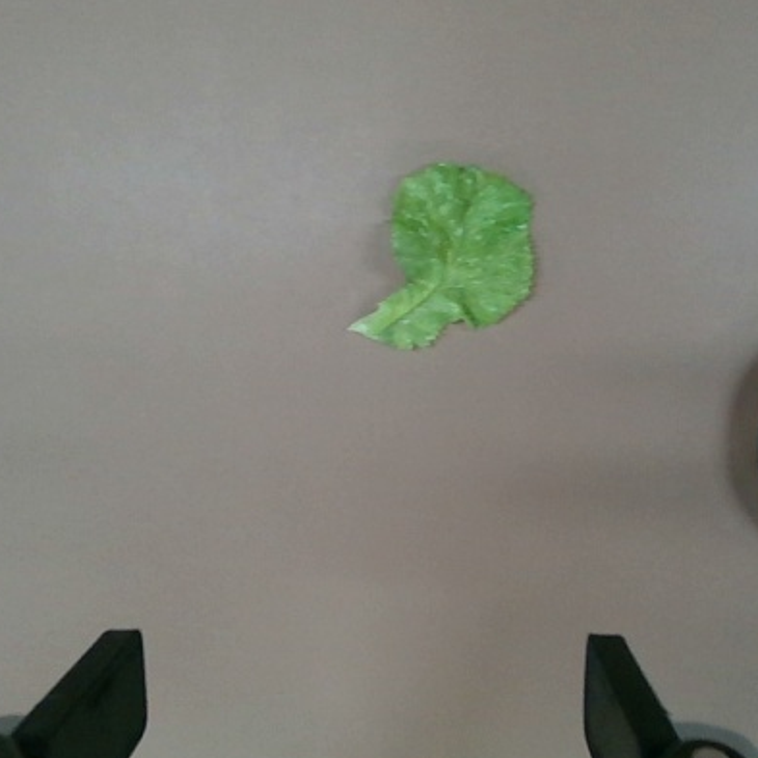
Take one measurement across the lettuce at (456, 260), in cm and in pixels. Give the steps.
True size: about 14.5 cm
Endpoints: (428, 346), (486, 170)
Size in the image = sqrt((486 - 428)^2 + (346 - 170)^2) = 185 px
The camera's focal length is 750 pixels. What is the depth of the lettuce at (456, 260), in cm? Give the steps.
Distance = focal length * true size / size in the image = 750 * 14.5 / 185 = 58.8 cm
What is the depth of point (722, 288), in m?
0.590
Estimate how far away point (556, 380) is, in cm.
61.3
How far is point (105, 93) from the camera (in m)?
0.599
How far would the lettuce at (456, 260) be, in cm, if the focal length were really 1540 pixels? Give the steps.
Distance = focal length * true size / size in the image = 1540 * 14.5 / 185 = 120.7 cm
